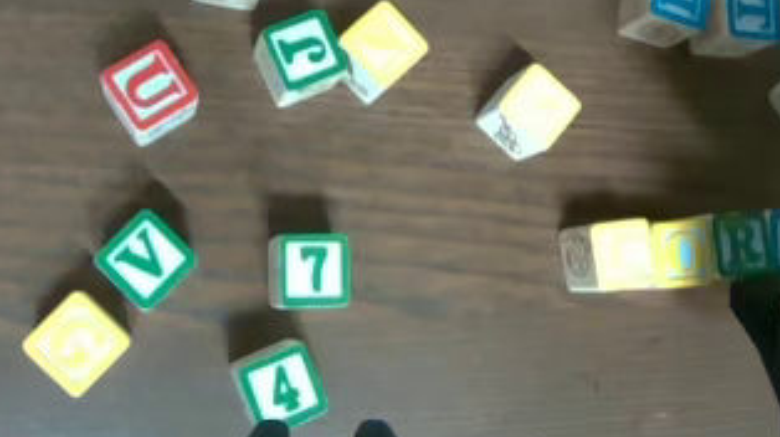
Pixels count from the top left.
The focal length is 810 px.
The yellow cube @ <78, 341> is how far from the camera?
312 mm
Could you tell me the width of the yellow cube @ <78, 341>?
32 mm
Quick one: depth of the green cube @ <145, 261>?
321 mm
Does the green cube @ <145, 261> stretch wider than 20 mm? Answer yes or no.
yes
